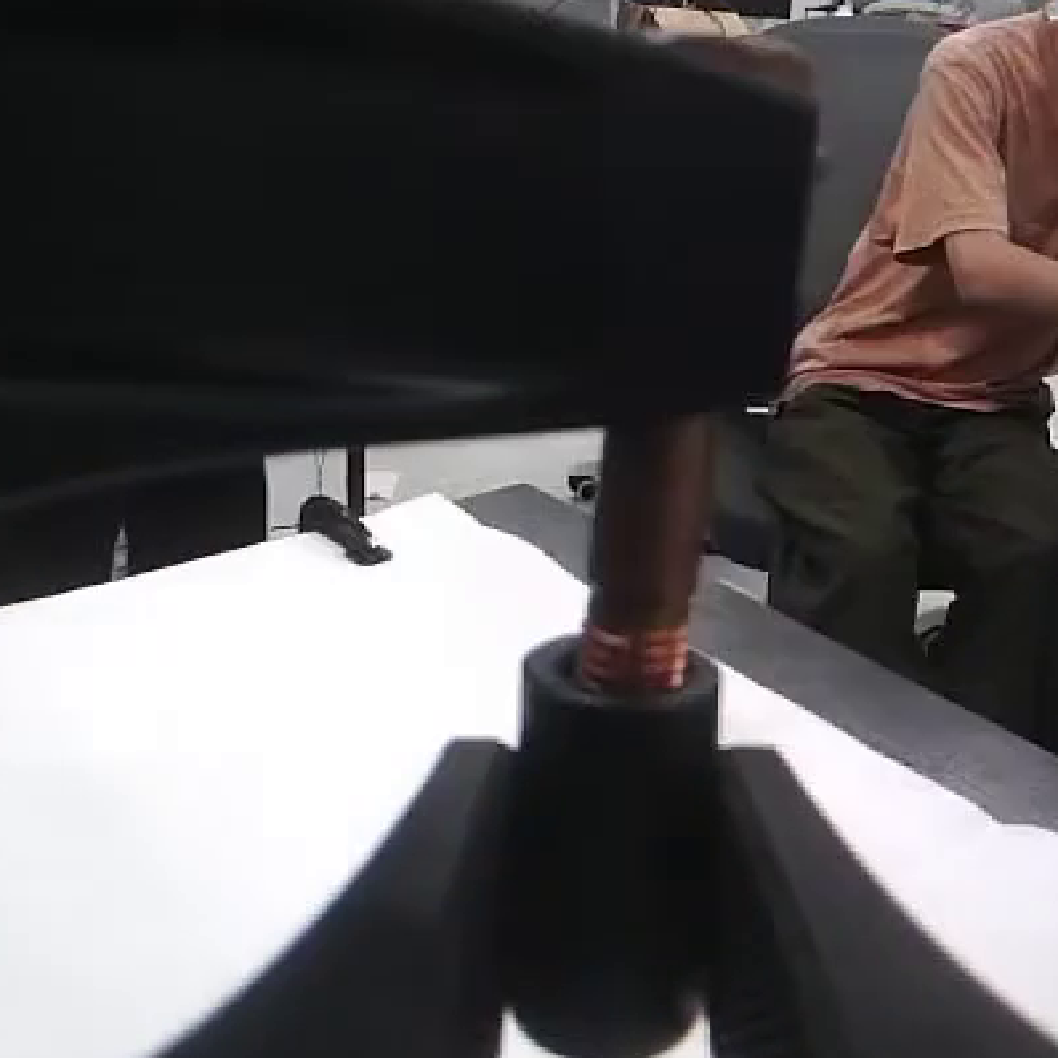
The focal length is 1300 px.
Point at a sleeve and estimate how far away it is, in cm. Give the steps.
Position in the image: (955, 128)
Opposite edges: (951, 49), (951, 232)
Size in the image = 232 - 49 = 183 px
True size ~ 21.9 cm
Depth = focal length * true size / size in the image = 1300 * 21.9 / 183 = 155.6 cm
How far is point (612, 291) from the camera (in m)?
0.088
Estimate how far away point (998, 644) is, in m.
1.431
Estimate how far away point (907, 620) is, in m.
1.466
